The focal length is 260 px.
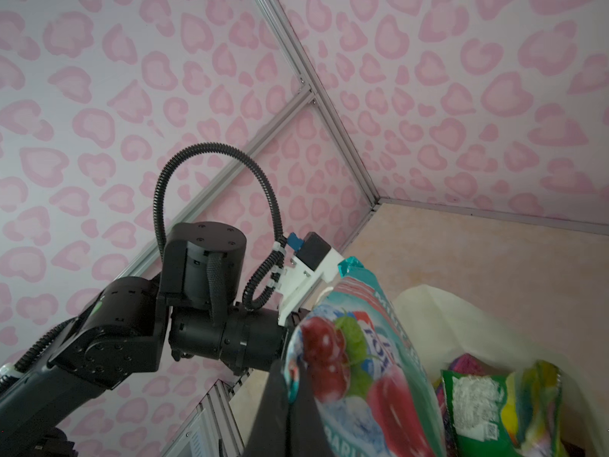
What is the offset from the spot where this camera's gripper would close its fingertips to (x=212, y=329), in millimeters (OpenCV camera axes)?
(-79, 38, 140)

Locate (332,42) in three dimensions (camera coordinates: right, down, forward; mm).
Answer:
(61, -400, 594)

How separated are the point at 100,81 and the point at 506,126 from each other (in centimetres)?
77.6

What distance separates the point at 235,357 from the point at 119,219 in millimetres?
480

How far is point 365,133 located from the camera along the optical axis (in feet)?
2.400

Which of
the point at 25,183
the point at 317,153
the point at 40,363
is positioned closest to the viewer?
the point at 40,363

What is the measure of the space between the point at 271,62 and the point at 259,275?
23.75 inches

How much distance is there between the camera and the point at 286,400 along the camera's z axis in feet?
0.234

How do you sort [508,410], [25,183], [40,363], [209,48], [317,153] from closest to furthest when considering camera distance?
[40,363] < [508,410] < [25,183] < [209,48] < [317,153]

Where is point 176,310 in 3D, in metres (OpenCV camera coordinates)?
(-0.123, 0.073, 0.233)

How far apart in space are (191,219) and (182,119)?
216 mm

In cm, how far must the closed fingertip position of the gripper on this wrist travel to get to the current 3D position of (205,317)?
16.8

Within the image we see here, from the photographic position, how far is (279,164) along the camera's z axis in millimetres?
719

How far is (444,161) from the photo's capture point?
24.52 inches

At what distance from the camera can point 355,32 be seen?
544mm

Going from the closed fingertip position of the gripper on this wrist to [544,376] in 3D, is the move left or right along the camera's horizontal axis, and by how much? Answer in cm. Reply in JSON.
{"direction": "right", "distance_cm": 20.3}

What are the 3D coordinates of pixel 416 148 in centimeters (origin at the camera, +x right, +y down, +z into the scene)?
(27.3, -18.4, 65.1)

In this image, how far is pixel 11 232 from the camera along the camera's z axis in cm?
45.1

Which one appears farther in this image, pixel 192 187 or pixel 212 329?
pixel 192 187

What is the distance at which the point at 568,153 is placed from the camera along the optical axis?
45.4 cm

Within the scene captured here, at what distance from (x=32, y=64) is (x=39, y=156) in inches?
6.01

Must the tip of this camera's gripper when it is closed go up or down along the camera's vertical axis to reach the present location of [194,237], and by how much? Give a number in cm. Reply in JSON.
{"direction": "up", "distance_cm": 4.4}

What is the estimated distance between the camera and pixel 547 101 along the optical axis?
42.3 centimetres

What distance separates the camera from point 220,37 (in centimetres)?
58.1

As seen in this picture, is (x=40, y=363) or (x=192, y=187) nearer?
(x=40, y=363)

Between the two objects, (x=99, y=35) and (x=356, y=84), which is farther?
(x=356, y=84)
